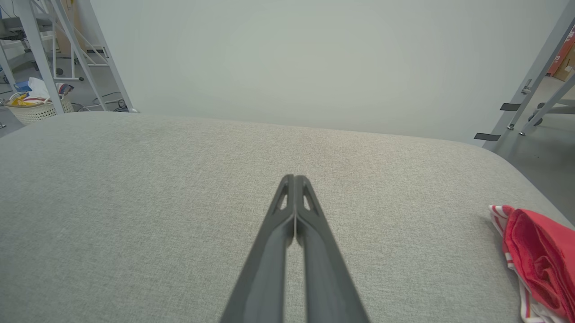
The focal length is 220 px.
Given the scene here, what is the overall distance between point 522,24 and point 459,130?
271 millimetres

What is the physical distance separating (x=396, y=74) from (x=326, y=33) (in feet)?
0.671

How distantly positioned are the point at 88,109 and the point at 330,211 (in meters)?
1.809

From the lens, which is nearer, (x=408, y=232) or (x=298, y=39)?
(x=408, y=232)

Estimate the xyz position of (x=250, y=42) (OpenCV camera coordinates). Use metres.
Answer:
(-0.096, -0.312, 0.583)

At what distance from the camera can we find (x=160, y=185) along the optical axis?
30.5 cm

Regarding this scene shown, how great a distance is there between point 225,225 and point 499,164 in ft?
1.591

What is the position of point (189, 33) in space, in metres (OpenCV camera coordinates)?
(-0.270, -0.348, 0.601)

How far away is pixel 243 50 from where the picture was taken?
23.62 inches

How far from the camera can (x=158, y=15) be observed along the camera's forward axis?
586mm

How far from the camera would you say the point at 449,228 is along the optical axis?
263 mm

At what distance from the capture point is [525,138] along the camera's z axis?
123.1cm

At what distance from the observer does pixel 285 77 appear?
62.1 cm

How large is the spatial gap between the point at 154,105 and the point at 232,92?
12.66 inches

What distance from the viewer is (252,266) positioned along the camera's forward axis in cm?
6.1

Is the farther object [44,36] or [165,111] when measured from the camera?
[44,36]

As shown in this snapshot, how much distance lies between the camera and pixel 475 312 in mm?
192

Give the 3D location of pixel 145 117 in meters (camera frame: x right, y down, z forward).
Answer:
(-0.323, -0.096, 0.500)

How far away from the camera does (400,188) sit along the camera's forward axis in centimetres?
31.2

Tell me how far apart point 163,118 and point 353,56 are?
48.1 cm

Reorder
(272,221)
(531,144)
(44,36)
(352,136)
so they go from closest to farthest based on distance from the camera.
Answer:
(272,221)
(352,136)
(531,144)
(44,36)

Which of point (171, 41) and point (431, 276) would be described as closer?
point (431, 276)

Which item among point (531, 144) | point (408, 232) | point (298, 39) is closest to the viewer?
point (408, 232)
